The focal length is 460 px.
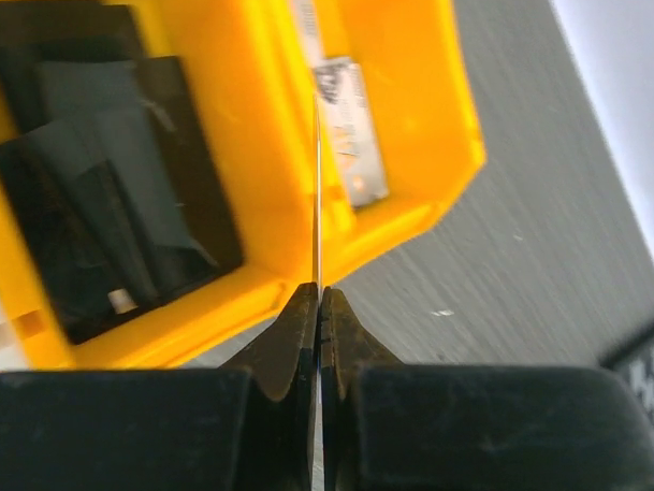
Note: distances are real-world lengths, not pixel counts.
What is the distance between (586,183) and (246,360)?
539 mm

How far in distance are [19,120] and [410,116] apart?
206mm

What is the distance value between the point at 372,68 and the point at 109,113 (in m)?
0.164

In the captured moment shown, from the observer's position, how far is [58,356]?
145 millimetres

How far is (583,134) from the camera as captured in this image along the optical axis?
513mm

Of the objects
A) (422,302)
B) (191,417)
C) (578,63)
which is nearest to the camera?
(191,417)

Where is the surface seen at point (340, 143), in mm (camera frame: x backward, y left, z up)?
(-292, -9, 64)

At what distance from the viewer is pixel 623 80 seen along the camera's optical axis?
504 millimetres

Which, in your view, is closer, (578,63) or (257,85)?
(257,85)

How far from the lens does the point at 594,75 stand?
0.512 meters

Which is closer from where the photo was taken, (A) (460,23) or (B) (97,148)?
(B) (97,148)

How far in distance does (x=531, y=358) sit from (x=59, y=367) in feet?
1.412

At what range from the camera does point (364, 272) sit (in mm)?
322

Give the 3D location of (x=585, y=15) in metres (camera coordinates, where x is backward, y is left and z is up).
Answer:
(-0.474, -0.268, 0.238)

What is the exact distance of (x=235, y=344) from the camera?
0.864 ft

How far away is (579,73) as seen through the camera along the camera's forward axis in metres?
0.504

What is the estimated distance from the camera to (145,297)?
214 millimetres

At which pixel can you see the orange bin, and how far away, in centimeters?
(418, 102), 28.0 centimeters
